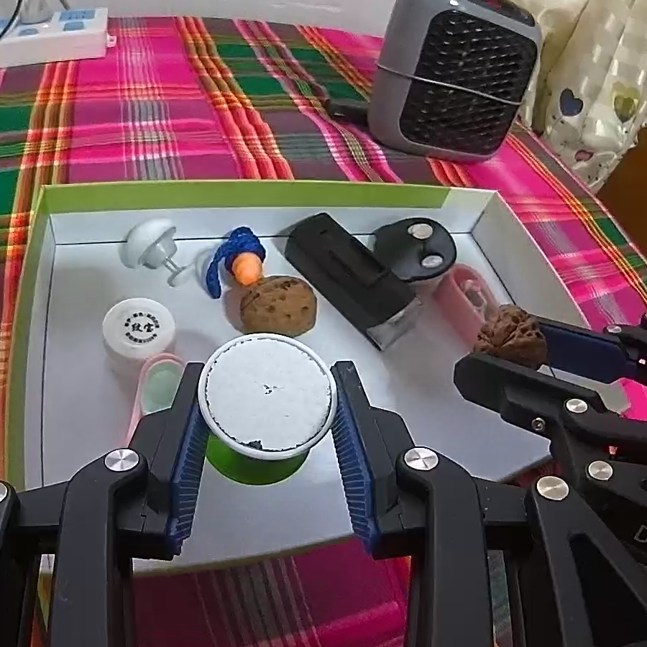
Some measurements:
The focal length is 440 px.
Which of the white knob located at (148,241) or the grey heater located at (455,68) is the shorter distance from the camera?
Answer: The white knob is the nearer one.
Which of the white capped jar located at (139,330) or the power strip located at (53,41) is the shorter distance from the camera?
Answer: The white capped jar is the nearer one.
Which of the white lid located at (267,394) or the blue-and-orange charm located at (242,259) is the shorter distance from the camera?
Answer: The white lid is the nearer one.
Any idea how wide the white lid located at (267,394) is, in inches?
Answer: Around 1.3 in across.
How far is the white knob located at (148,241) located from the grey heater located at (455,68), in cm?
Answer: About 22.0 cm.
